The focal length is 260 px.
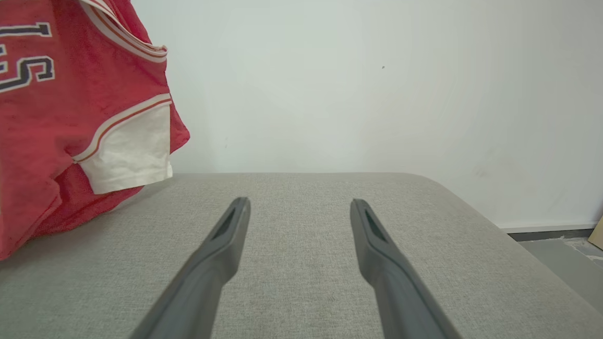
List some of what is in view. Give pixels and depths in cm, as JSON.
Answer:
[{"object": "grey floor", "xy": [585, 273], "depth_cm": 71.7}]

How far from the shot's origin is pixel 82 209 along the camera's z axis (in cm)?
28.9

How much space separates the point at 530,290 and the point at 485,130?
0.561m

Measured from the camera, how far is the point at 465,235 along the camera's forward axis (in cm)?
32.5

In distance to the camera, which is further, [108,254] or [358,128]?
[358,128]

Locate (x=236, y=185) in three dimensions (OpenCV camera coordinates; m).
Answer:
(-0.108, 0.026, 0.421)

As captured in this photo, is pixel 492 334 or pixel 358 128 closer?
pixel 492 334

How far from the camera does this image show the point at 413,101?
64.6cm

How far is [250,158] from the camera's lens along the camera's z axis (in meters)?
0.670

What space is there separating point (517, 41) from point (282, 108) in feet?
1.920

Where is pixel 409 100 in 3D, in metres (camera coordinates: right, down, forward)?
(0.268, -0.172, 0.643)

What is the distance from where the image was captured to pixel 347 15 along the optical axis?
569 mm

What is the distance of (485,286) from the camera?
0.246 meters

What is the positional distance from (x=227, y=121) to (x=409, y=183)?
439mm

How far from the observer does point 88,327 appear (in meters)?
0.186

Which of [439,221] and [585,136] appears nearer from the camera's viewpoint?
[439,221]

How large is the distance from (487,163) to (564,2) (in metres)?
0.411

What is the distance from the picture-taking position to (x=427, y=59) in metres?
0.612
